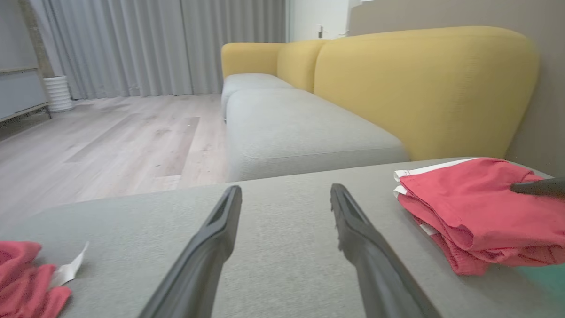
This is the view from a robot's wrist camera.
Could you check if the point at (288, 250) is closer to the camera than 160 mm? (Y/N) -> N
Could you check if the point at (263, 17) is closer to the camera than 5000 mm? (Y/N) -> Y
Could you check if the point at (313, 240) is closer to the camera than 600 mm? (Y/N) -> Y
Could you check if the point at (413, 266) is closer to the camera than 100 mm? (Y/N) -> N
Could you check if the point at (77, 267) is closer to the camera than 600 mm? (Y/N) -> Y
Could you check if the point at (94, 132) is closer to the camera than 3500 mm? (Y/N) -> Y
